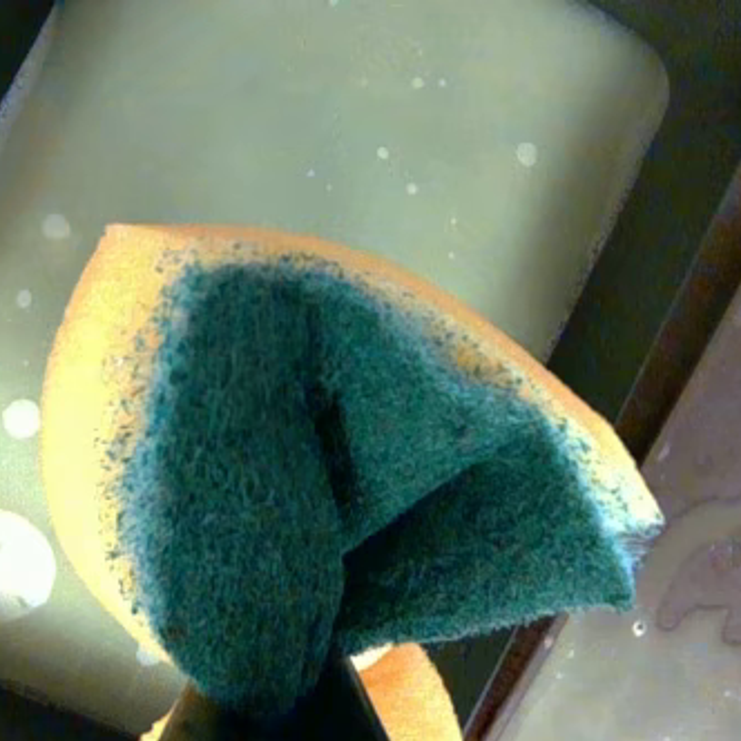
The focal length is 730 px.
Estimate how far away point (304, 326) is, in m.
0.08
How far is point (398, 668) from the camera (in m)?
0.11
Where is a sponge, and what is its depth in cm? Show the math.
Pixel: (335, 478)
Opposite edges: (223, 702), (431, 287)
Size in the image = sqrt((431 - 223)^2 + (702 - 287)^2) = 464 px
True size ≈ 5.0 cm
Distance = focal length * true size / size in the image = 730 * 5.0 / 464 = 7.9 cm
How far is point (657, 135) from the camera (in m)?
0.22
